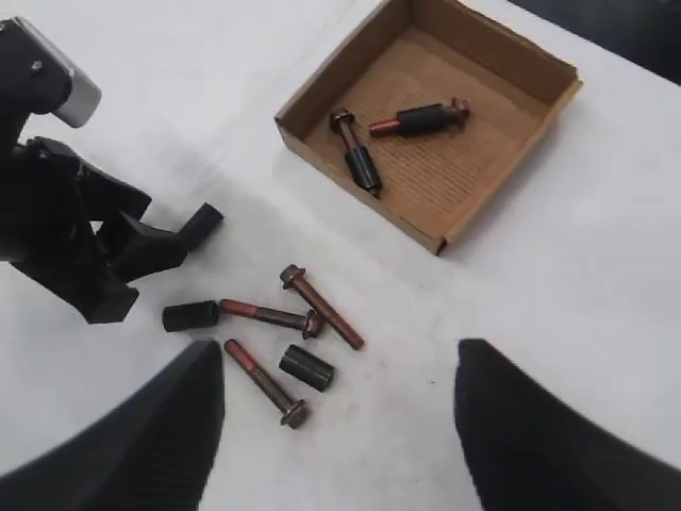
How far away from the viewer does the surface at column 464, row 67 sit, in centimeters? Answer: 41.4 centimeters
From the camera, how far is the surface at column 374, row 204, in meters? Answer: 0.367 meters
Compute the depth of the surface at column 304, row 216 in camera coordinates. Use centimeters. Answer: 38.7 centimeters
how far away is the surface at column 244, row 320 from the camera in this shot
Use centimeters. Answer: 36.5 centimeters
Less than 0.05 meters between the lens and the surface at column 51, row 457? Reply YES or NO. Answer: NO
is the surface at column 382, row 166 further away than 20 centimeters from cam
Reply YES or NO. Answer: YES
